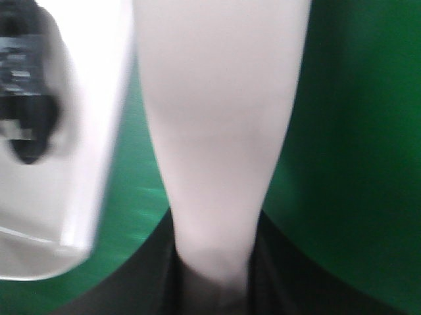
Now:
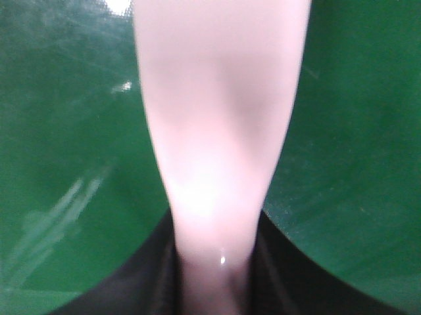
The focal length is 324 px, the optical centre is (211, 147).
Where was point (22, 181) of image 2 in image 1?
hidden
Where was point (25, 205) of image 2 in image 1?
hidden
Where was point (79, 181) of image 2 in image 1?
hidden
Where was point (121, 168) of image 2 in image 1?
[375, 280]
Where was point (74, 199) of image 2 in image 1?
hidden
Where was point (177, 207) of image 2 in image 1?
moved
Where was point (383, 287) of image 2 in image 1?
out of view
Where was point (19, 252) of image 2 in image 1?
out of view
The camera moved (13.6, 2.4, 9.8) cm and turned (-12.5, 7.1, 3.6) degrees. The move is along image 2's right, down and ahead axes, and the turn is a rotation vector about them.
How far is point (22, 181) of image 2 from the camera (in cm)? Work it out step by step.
In image 1: hidden, so can't triangulate
Depth ≈ 16.7 cm
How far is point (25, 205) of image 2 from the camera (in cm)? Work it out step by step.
In image 1: hidden, so can't triangulate
Depth ≈ 17.3 cm
